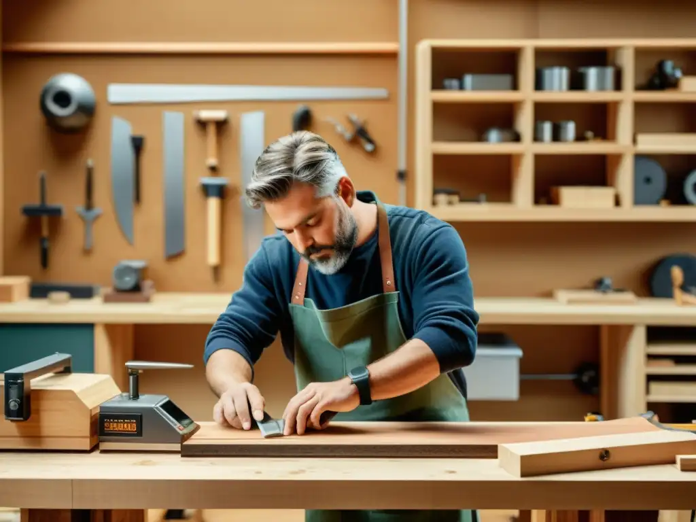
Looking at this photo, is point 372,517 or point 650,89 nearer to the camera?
point 372,517

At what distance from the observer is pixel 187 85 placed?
400 cm

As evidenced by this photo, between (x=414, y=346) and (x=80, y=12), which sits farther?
(x=80, y=12)

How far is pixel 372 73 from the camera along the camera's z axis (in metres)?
3.98

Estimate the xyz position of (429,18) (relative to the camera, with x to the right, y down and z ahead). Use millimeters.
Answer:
(443, -1311, 3957)

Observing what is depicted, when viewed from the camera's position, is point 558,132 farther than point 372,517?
Yes

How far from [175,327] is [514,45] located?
7.70 feet

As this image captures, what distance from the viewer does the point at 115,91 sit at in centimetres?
399

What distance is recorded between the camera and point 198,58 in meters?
4.00

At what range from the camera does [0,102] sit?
3.99m

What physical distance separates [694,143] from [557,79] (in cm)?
76

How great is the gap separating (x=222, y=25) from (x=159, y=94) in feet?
1.68

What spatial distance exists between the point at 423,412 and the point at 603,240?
243 centimetres

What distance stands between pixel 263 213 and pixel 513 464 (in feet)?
9.18

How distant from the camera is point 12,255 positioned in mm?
4066

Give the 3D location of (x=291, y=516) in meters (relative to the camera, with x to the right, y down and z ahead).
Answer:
(-0.26, 1.16, 3.33)

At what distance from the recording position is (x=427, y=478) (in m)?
1.40

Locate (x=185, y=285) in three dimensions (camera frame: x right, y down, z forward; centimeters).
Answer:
(-90, 13, 407)

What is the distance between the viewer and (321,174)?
1.77 m

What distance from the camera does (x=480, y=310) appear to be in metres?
3.49

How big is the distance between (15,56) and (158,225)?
119 cm
